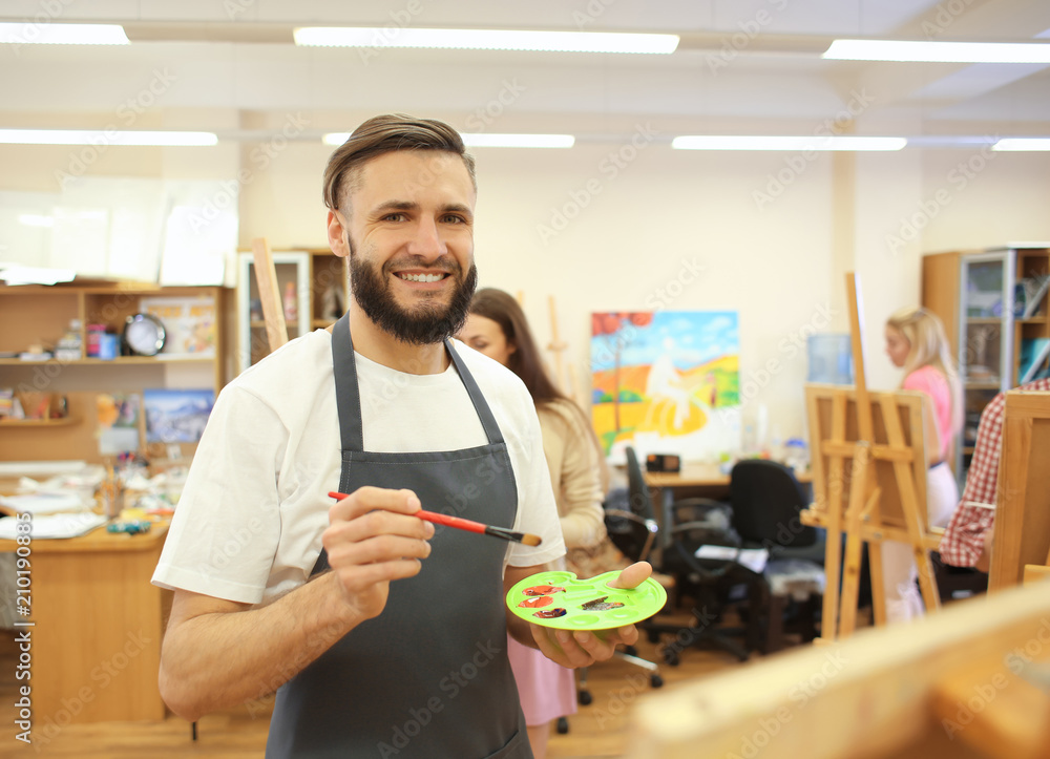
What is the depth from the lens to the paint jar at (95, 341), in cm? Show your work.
Edge pixels: (96, 323), (94, 357)
Physical size across the line of sight ≈ 26.1 cm
Size in pixels = √((96 − 94)² + (357 − 323)²) = 34 px
Focal length ≈ 680 px
Depth = focal length × physical size / size in pixels = 680 × 26.1 / 34 = 522.0 cm
